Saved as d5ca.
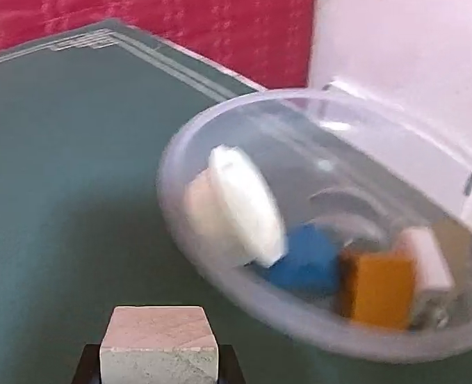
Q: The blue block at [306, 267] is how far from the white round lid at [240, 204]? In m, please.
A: ~0.048 metres
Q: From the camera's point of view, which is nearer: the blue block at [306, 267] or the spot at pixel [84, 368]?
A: the spot at pixel [84, 368]
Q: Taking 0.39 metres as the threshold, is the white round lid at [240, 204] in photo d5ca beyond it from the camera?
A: no
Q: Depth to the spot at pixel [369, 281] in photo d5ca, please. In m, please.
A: ~0.200 metres
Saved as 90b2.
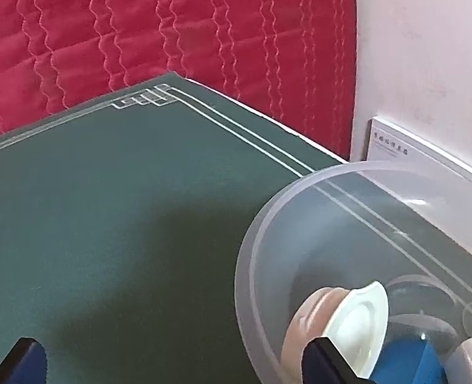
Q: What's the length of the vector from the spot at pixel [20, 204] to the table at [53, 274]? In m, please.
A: ~0.107 metres
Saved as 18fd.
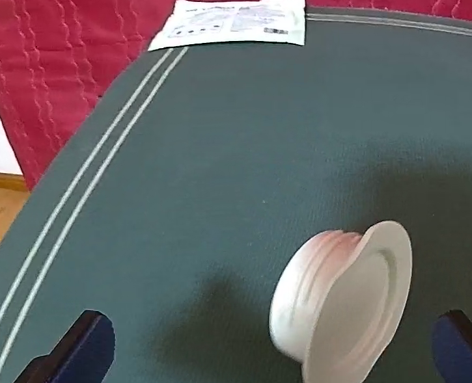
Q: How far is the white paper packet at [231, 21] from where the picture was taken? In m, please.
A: ~0.374 metres
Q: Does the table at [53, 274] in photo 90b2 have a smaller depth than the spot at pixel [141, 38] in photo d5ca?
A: yes
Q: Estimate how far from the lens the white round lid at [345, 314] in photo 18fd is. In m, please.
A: ~0.123 metres
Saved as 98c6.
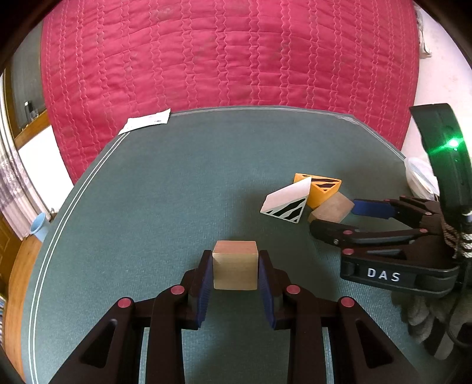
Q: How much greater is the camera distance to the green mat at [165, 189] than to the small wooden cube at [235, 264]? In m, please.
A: ~0.112 metres
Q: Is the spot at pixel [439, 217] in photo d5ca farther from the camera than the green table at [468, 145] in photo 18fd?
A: yes
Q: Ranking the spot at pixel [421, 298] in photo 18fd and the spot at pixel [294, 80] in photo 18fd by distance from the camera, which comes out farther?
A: the spot at pixel [294, 80] in photo 18fd
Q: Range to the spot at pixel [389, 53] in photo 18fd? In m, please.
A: ~0.316 metres
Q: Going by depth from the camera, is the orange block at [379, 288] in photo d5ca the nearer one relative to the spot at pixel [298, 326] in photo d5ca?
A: no
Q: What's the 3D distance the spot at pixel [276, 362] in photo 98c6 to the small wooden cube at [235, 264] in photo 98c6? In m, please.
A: ~0.081 metres
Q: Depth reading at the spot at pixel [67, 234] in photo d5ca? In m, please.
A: ~0.241 metres
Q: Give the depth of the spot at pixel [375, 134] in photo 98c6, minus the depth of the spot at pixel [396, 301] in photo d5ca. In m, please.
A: 0.202 metres
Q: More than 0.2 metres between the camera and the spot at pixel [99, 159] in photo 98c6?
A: yes
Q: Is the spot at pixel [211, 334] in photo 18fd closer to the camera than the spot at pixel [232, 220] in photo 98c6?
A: yes
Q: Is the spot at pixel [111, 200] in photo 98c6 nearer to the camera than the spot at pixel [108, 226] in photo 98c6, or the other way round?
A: the spot at pixel [108, 226] in photo 98c6
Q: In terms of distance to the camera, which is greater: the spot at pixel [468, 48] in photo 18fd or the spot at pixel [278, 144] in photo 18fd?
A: the spot at pixel [468, 48] in photo 18fd
